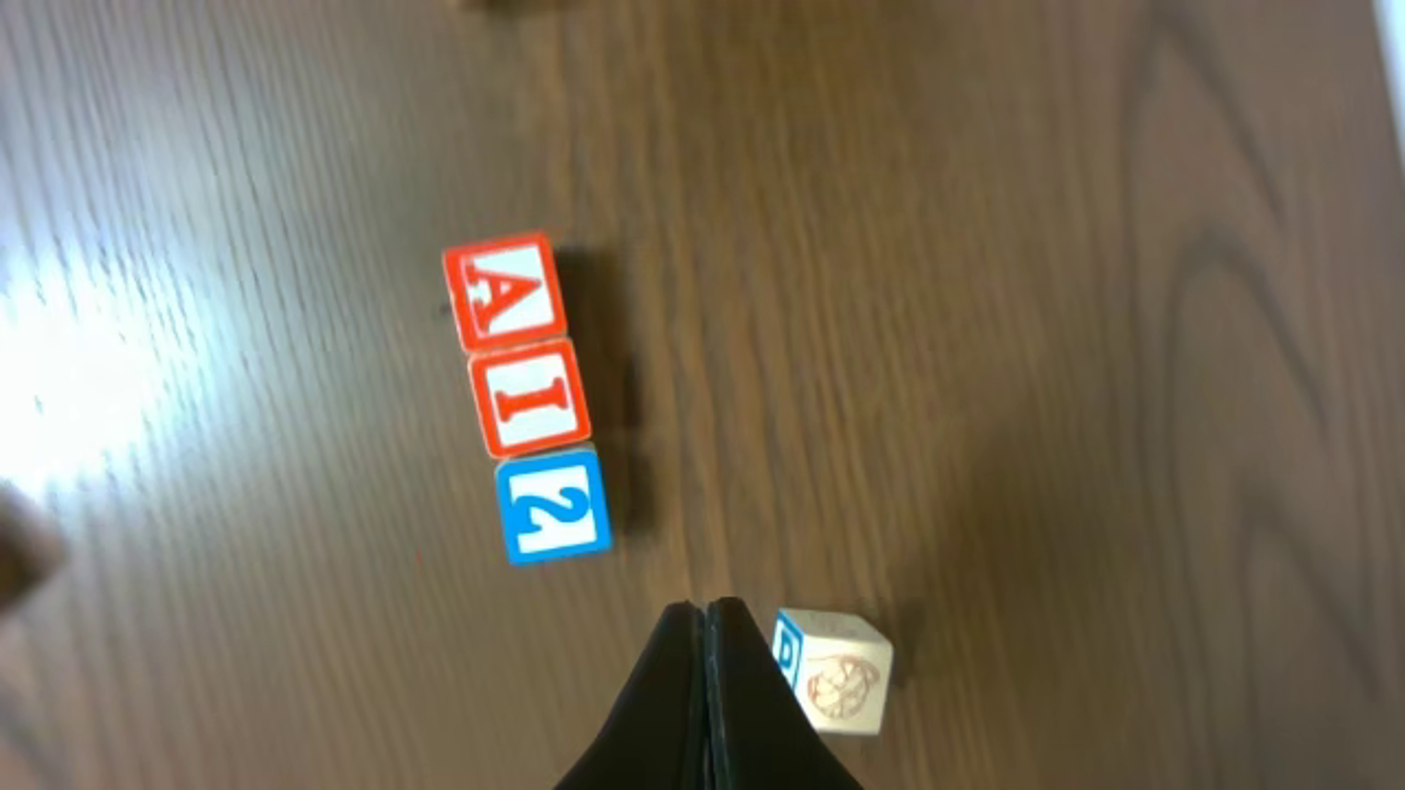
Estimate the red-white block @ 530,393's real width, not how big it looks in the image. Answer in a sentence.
From the image, the width of the red-white block @ 530,393 is estimated at 0.029 meters.

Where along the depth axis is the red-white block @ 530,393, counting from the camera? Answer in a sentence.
Relative to the camera, the red-white block @ 530,393 sits at a depth of 0.200 meters.

